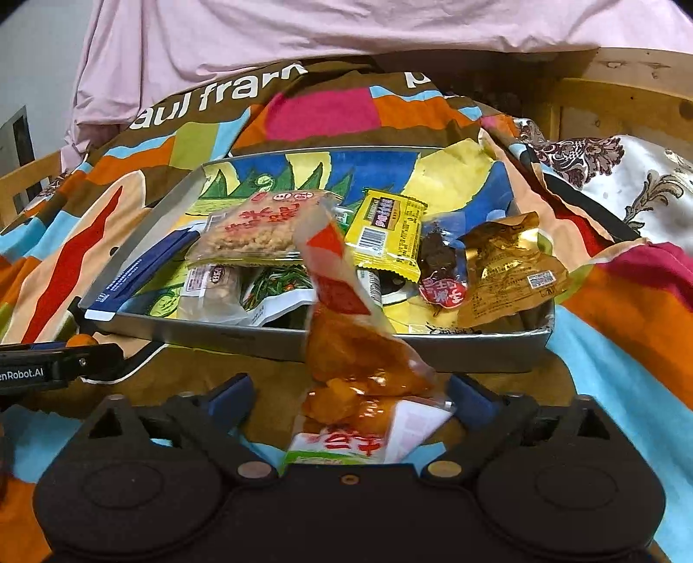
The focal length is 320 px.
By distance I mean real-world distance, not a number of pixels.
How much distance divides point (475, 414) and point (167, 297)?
24.3 cm

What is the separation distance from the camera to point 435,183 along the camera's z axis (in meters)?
0.302

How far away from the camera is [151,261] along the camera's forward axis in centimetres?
24.1

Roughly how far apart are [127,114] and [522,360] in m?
0.875

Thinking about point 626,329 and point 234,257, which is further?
point 234,257

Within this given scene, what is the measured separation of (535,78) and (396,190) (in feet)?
1.467

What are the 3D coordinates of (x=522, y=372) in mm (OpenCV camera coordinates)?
(84, 36, 141)

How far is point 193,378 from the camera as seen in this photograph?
171 mm

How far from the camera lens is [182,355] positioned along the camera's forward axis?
0.188 meters

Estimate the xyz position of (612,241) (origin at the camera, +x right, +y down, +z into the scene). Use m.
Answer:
(0.194, -0.043, 0.180)

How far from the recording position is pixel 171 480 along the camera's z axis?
1.83 inches

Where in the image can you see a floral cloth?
[628,182]

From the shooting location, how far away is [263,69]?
41.5cm

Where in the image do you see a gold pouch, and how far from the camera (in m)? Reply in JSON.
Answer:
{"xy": [507, 269], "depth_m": 0.160}

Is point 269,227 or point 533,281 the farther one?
point 269,227

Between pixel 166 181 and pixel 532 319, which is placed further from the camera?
pixel 166 181

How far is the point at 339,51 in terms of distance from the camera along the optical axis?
422 millimetres

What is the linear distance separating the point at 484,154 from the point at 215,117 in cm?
37.6

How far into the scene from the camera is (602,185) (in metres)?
0.229

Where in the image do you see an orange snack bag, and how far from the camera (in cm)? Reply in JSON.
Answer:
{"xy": [354, 364], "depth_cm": 12.4}

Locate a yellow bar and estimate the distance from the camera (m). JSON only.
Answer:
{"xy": [387, 229], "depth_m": 0.217}
